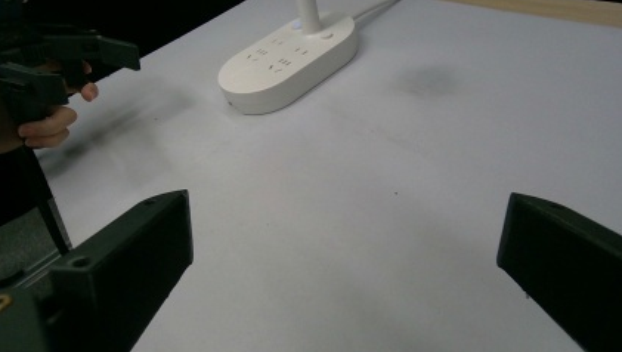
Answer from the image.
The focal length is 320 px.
<question>Is it the case that the spot at (398, 28) is closer to the camera than the spot at (231, 228)?</question>
<answer>Nope</answer>
<question>Is it the case that the spot at (445, 228) is closer to the camera than the spot at (321, 170)?</question>
<answer>Yep</answer>
<question>camera to the spot at (613, 144) distance pls
Report lengths in mm.</question>
<answer>229</answer>
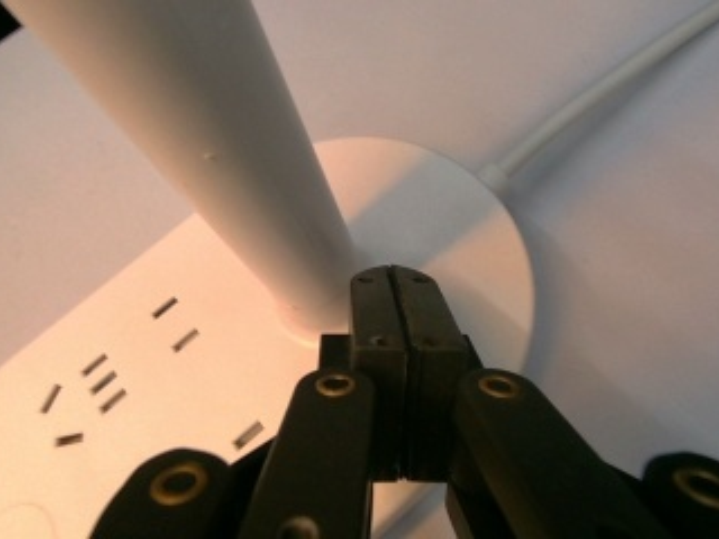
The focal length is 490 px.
<question>Is it the case that the spot at (207, 236) is closer to the camera than the spot at (338, 254)?</question>
<answer>Nope</answer>
<question>Is it the case that the spot at (387, 400) is closer to the camera than the spot at (688, 277)?</question>
<answer>Yep</answer>
<question>camera to the spot at (313, 284) distance pls
Report lengths in mm.</question>
<answer>85</answer>
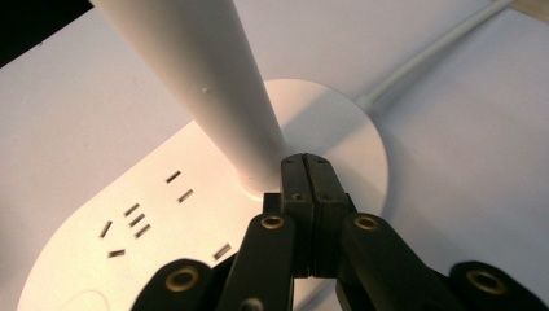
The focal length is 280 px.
<question>Is it the case that the spot at (465, 134) is closer to the camera than the spot at (88, 179)?</question>
<answer>Yep</answer>
<question>Is it the case that the spot at (392, 99) is closer to the camera than the spot at (306, 233)?</question>
<answer>Nope</answer>
<question>camera to the spot at (22, 46) distance pls
Report lengths in mm.</question>
<answer>274</answer>
